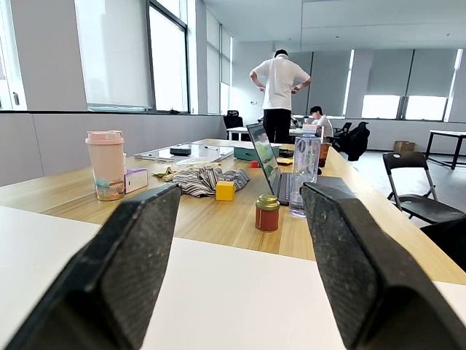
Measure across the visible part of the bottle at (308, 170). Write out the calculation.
True size ≈ 5.6 cm
Edge pixels: (293, 169), (317, 172)
Size in pixels = √((317 − 293)² + (172 − 169)²) = 24 px
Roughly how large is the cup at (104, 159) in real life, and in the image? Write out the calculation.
True size ≈ 18.5 cm
Edge pixels: (104, 131), (105, 200)
Size in pixels = √((105 − 104)² + (200 − 131)²) = 69 px
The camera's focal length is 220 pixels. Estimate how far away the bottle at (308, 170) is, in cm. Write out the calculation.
Distance from the camera = focal length × true size / size in pixels = 220 × 5.6 / 24 = 51.3 cm
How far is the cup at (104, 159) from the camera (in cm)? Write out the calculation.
Distance from the camera = focal length × true size / size in pixels = 220 × 18.5 / 69 = 59.0 cm
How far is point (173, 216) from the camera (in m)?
0.094
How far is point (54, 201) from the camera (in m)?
0.585
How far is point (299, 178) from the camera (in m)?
0.539
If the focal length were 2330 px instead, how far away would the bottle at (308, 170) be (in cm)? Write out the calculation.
Distance from the camera = focal length × true size / size in pixels = 2330 × 5.6 / 24 = 543.7 cm
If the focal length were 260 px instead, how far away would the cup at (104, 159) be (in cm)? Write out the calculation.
Distance from the camera = focal length × true size / size in pixels = 260 × 18.5 / 69 = 69.7 cm
